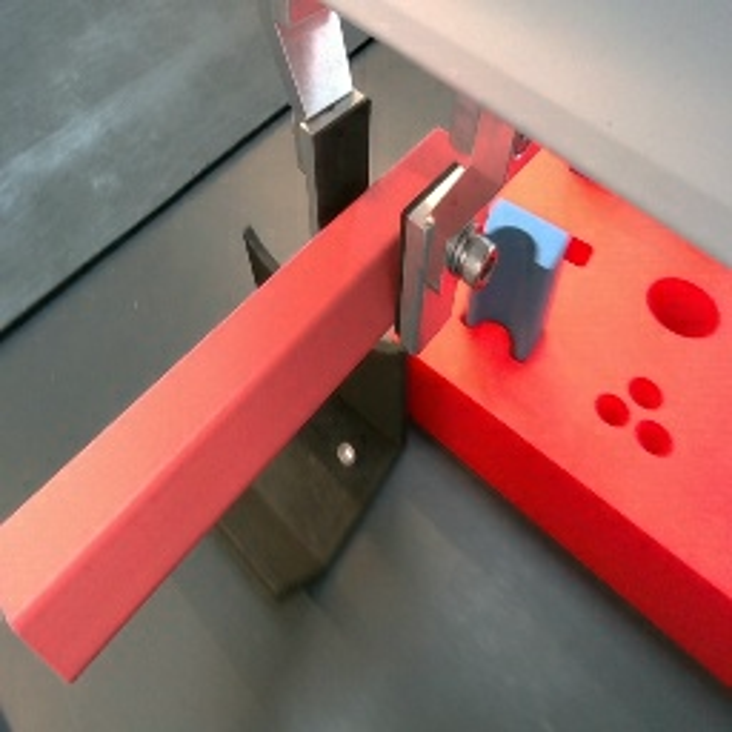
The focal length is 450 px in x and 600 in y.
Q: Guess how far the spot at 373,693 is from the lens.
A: The spot at 373,693 is at a depth of 215 millimetres.
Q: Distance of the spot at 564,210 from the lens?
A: From the lens, the spot at 564,210 is about 295 millimetres away.
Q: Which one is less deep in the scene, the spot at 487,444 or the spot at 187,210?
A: Checking the spot at 487,444 against the spot at 187,210, the one with less depth is the spot at 487,444.
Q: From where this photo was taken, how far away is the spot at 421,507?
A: The range from the camera to the spot at 421,507 is 258 millimetres.
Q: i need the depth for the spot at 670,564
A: The spot at 670,564 sits 192 millimetres from the camera.
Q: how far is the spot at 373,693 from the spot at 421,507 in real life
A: Measured point to point, the spot at 421,507 and the spot at 373,693 are 78 millimetres apart.
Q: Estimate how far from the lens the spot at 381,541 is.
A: From where the picture was taken, the spot at 381,541 is about 250 millimetres away.
